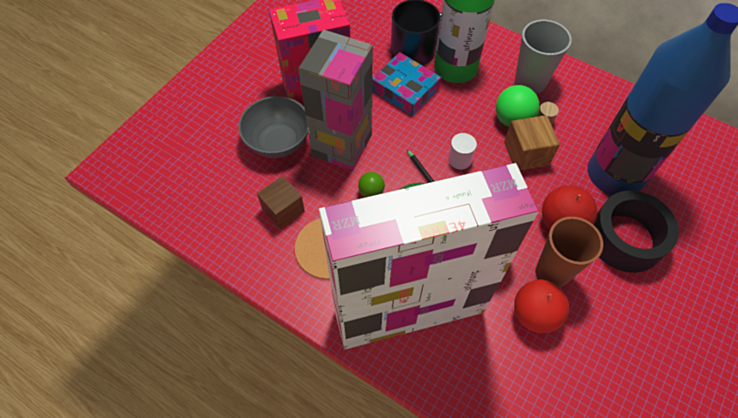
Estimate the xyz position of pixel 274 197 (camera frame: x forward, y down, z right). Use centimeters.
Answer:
(79.6, -1.7, -13.3)

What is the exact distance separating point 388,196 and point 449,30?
44.9cm

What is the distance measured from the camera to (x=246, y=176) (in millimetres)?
866

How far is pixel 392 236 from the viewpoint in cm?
50.2

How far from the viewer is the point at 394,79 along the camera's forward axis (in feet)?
3.03

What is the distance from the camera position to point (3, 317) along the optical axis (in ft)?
4.81

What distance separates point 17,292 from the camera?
1.50 metres

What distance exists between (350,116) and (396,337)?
0.981 feet

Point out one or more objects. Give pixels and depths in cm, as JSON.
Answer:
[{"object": "box", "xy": [405, 84], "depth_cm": 91.8}, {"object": "bottle", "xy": [665, 103], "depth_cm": 67.5}]

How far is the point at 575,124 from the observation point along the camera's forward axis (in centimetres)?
91.5

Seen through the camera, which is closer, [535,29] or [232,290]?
[232,290]

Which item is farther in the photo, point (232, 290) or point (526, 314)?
point (232, 290)

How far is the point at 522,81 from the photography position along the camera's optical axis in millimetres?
927

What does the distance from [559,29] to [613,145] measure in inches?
8.72

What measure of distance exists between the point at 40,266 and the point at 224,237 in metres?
1.00

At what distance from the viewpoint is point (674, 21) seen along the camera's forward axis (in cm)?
102.1

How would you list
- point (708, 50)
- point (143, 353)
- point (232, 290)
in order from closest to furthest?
point (708, 50) < point (232, 290) < point (143, 353)

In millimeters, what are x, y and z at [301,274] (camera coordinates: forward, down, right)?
(787, 91, -94)
